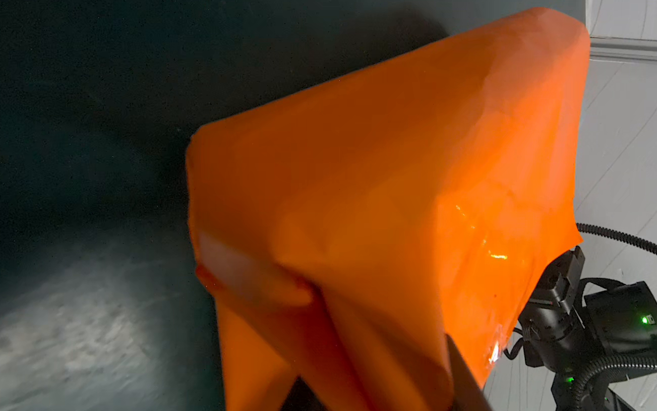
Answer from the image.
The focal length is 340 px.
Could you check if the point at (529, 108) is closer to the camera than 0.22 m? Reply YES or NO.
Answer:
YES
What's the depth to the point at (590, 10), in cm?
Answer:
51.9 cm or so.
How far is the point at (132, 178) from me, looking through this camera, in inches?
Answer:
4.0 in.
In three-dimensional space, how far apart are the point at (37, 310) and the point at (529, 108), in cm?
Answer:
14.9 cm
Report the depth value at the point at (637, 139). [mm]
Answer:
The camera is 533 mm from the point at (637, 139).
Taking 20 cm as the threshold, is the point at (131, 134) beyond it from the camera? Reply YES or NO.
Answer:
NO
